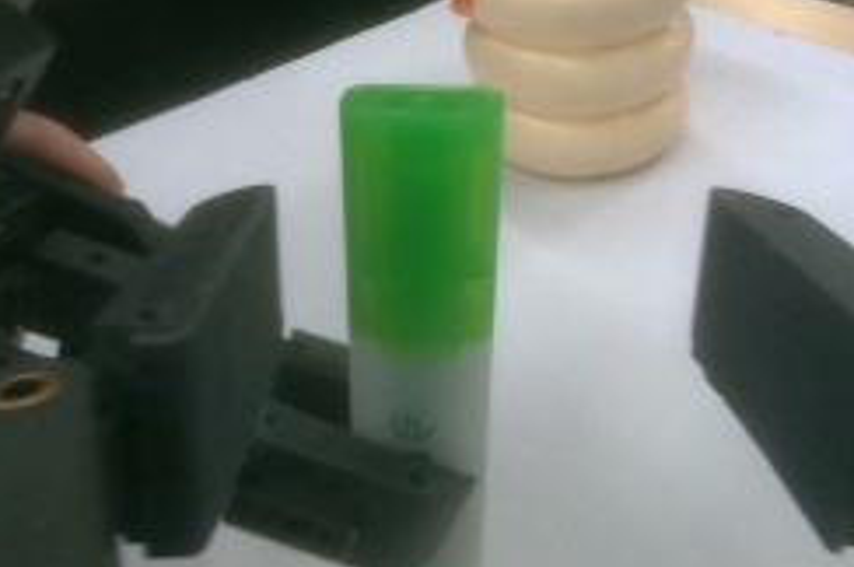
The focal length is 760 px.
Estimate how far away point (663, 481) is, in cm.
22.5
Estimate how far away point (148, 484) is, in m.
0.07
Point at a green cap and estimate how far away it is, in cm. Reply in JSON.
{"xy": [421, 131], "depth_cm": 11.1}
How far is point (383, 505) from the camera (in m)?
0.12
